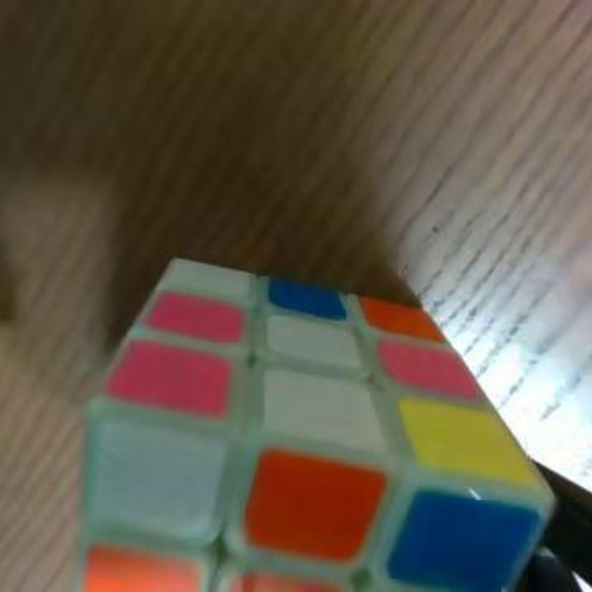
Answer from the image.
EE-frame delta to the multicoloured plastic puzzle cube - 1 cm right, 3 cm up, 2 cm back
